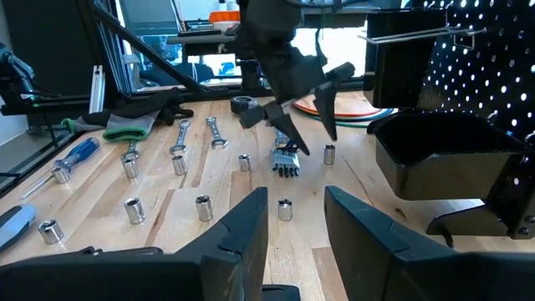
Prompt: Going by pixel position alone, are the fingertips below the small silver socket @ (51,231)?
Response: no

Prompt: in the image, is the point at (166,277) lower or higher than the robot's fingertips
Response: lower

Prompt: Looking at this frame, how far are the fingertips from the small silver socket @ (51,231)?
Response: 31.7 cm

